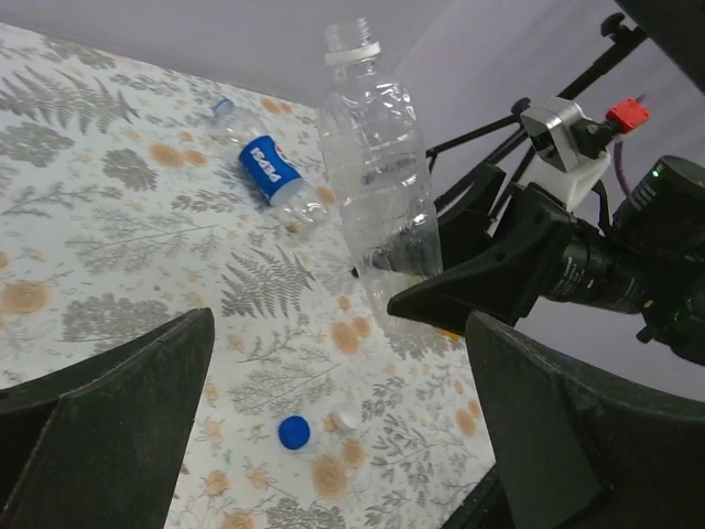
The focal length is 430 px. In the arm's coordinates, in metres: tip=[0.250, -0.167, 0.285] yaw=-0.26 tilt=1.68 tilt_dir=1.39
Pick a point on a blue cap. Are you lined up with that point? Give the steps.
Blue cap: pixel (294, 430)
Spot straight below the gripper: (101, 520)
Gap right in the picture: about 0.135 m
Gap up in the picture: about 0.101 m
Picture right, in the arm's axes = (cos(yaw), sin(yaw)) = (cos(-0.26), sin(-0.26)) = (0.966, -0.257)
Picture up, in the arm's axes = (-sin(yaw), cos(yaw)) = (0.257, 0.966)
Move = gap right * picture right + gap up * picture up = 0.135 * (0.966, -0.257) + 0.101 * (0.257, 0.966) = (0.156, 0.063) m
Target = tip + move = (0.250, -0.167) + (0.156, 0.063) = (0.406, -0.104) m
Length of the move = sqrt(0.156^2 + 0.063^2) = 0.168 m
Lined up (within 0.02 m)? 0.168 >= 0.02, so no
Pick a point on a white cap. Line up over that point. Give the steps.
White cap: pixel (346, 418)
Spot straight below the gripper: (101, 520)
Gap right in the picture: about 0.196 m
Gap up in the picture: about 0.135 m
Picture right, in the arm's axes = (cos(yaw), sin(yaw)) = (cos(-0.26), sin(-0.26)) = (0.966, -0.257)
Picture up, in the arm's axes = (-sin(yaw), cos(yaw)) = (0.257, 0.966)
Move = gap right * picture right + gap up * picture up = 0.196 * (0.966, -0.257) + 0.135 * (0.257, 0.966) = (0.224, 0.080) m
Target = tip + move = (0.250, -0.167) + (0.224, 0.080) = (0.474, -0.087) m
Length of the move = sqrt(0.224^2 + 0.080^2) = 0.238 m
Already lined up (within 0.02 m)? 0.238 >= 0.02, so no
